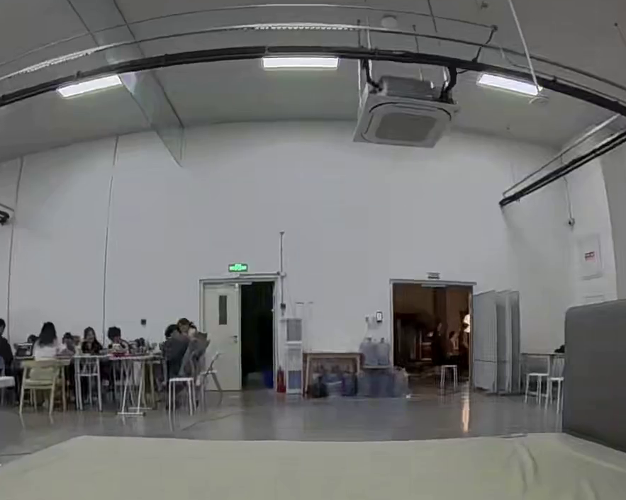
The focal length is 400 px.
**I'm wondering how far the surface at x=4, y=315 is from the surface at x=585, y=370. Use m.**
~9.45 meters.

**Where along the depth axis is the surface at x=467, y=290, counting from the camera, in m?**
~7.66 meters.

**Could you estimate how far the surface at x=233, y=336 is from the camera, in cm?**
~709 centimeters.

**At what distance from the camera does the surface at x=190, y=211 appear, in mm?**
~7578 millimeters.

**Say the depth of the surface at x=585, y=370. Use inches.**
~49 inches.

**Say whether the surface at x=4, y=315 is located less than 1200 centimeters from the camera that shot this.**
Yes.

